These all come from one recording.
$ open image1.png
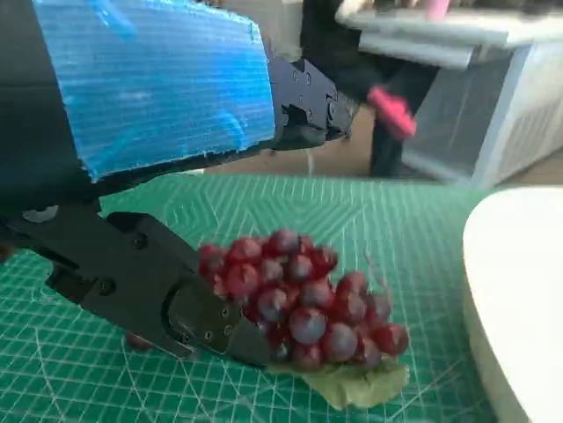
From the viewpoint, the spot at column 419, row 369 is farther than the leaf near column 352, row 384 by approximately 0.03m.
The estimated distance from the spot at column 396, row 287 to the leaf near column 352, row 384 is 0.10m.
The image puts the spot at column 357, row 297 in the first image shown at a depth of 0.18m.
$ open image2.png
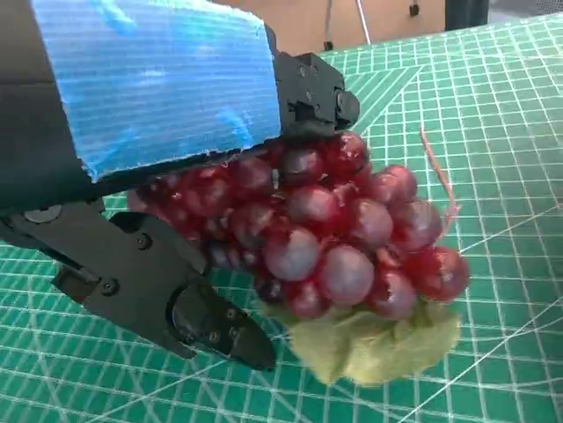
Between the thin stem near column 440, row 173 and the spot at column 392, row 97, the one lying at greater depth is the spot at column 392, row 97.
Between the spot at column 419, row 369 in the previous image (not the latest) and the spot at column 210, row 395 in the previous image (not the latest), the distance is 0.12m.
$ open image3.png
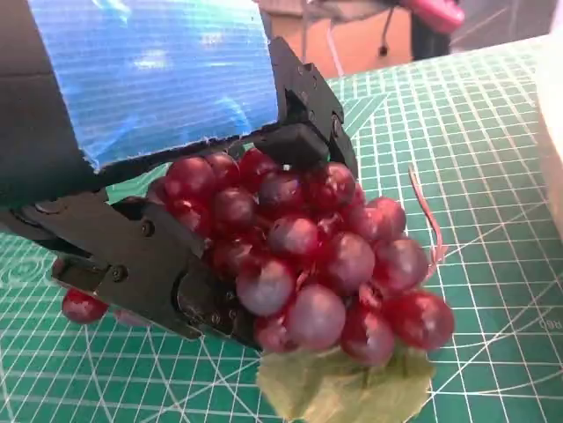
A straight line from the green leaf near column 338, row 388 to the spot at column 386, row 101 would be 0.20m long.
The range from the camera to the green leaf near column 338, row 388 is 0.12m.
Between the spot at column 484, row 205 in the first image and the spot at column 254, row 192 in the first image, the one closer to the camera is the spot at column 484, row 205 in the first image.
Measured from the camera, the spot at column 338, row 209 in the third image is 0.13m away.
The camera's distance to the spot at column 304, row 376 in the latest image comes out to 0.13m.
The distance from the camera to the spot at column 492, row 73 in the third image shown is 0.24m.
